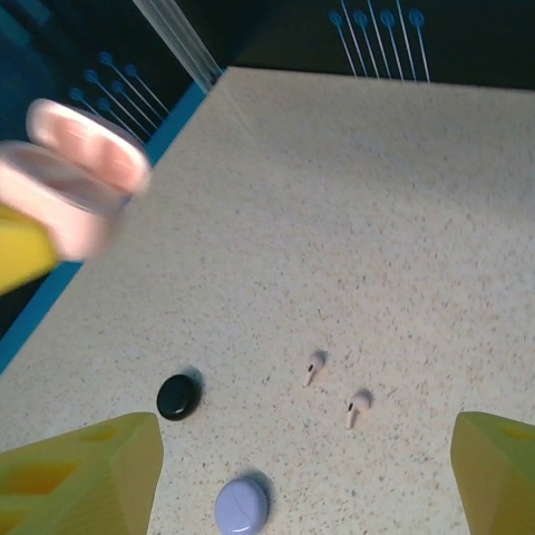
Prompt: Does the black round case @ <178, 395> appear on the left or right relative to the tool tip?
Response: left

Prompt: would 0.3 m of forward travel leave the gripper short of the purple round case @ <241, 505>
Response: Nope.

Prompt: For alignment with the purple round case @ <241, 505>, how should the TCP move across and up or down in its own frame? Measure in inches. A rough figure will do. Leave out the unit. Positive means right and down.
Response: (-2, 11)

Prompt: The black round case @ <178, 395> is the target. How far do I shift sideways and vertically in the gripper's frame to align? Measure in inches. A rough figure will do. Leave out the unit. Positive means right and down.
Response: (-5, 10)

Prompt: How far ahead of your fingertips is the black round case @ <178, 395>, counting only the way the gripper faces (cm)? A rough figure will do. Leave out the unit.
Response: 29

